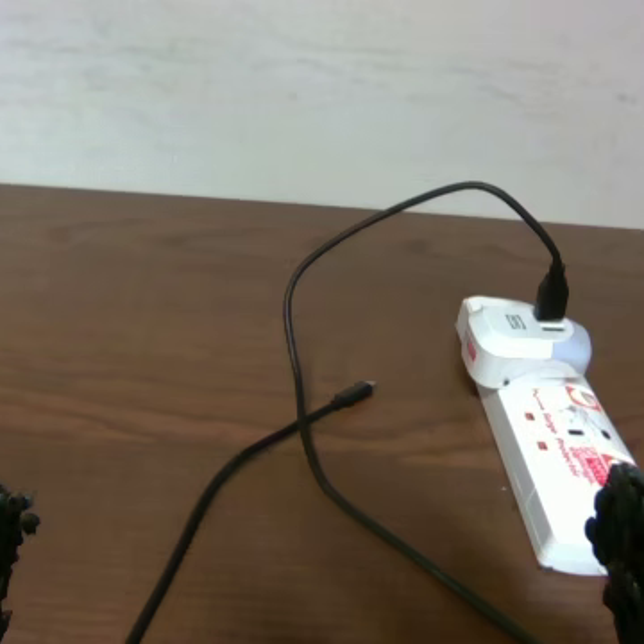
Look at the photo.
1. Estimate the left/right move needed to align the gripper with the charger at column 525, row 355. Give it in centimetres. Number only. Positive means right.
14.1
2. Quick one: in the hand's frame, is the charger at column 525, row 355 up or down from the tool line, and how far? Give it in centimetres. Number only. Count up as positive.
-9.5
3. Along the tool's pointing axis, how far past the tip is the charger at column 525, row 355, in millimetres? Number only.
242
